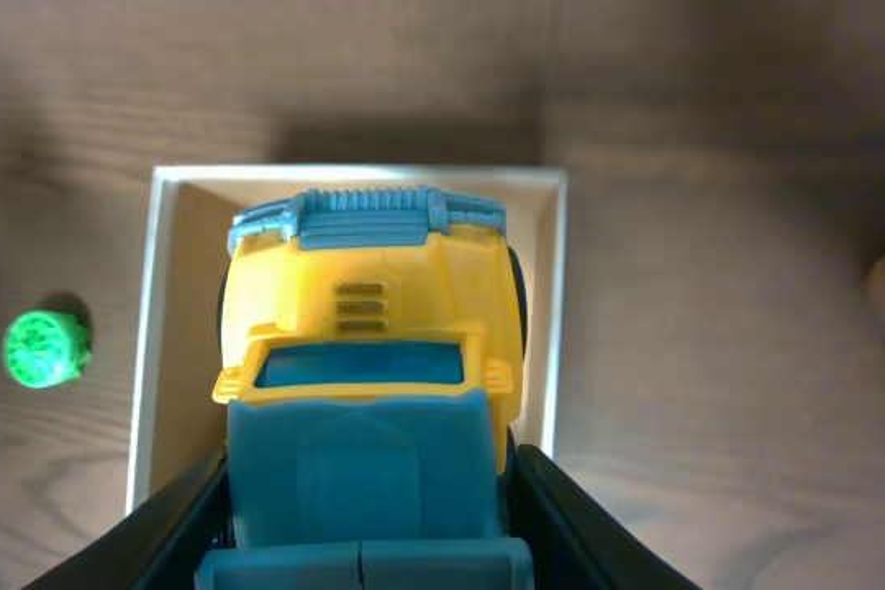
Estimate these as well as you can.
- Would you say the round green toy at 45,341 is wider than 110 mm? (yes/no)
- No
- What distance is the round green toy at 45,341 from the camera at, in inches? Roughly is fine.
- 14 in
